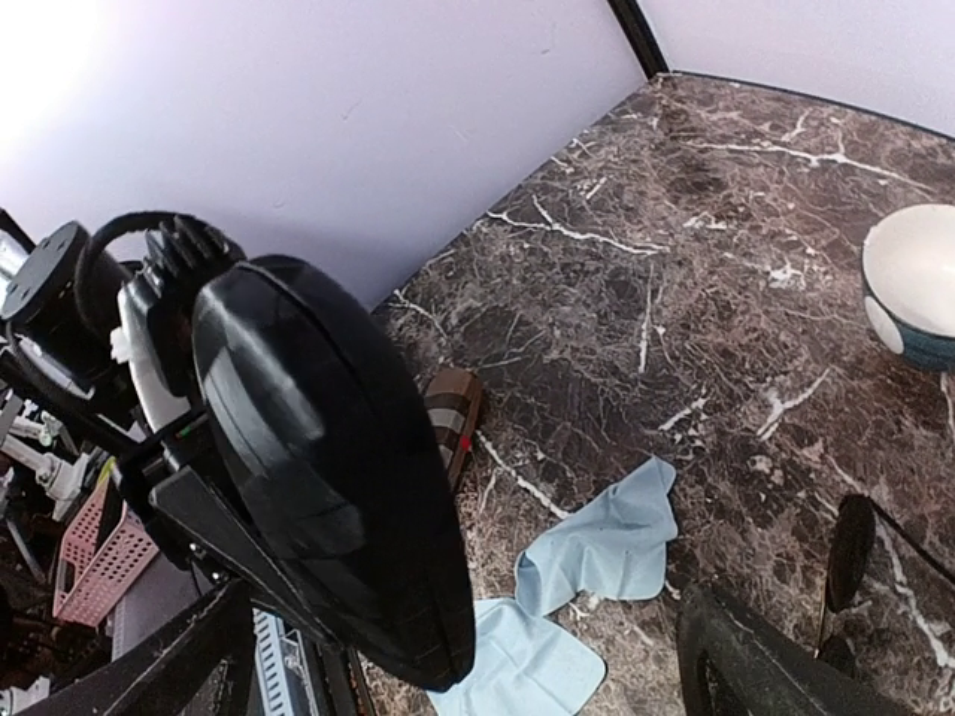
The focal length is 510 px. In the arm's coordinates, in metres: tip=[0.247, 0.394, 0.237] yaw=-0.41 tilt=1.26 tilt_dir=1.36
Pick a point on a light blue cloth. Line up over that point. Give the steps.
Light blue cloth: pixel (605, 551)
Where the gripper would land: (679, 683)
Gap right in the picture ~ -0.029 m
Gap up in the picture ~ 0.090 m
Picture right, in the arm's axes = (cos(yaw), sin(yaw)) = (cos(-0.41), sin(-0.41)) = (0.917, -0.399)
Picture up, in the arm's axes = (-sin(yaw), cos(yaw)) = (0.399, 0.917)
Move = gap right * picture right + gap up * picture up = -0.029 * (0.917, -0.399) + 0.090 * (0.399, 0.917) = (0.009, 0.094) m
Goal = tip + move = (0.247, 0.394) + (0.009, 0.094) = (0.256, 0.488) m
Length of the move = sqrt(0.009**2 + 0.094**2) = 0.094 m
Lined up already (within 0.02 m)? 0.094 >= 0.02, so no
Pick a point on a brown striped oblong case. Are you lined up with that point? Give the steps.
Brown striped oblong case: pixel (452, 396)
Where the gripper would land: (679, 683)
Gap right in the picture ~ -0.134 m
Gap up in the picture ~ 0.251 m
Picture right, in the arm's axes = (cos(yaw), sin(yaw)) = (cos(-0.41), sin(-0.41)) = (0.917, -0.399)
Picture up, in the arm's axes = (-sin(yaw), cos(yaw)) = (0.399, 0.917)
Move = gap right * picture right + gap up * picture up = -0.134 * (0.917, -0.399) + 0.251 * (0.399, 0.917) = (-0.023, 0.284) m
Goal = tip + move = (0.247, 0.394) + (-0.023, 0.284) = (0.224, 0.678) m
Length of the move = sqrt((-0.023)**2 + 0.284**2) = 0.285 m
Lined up (within 0.02 m)? 0.285 >= 0.02, so no
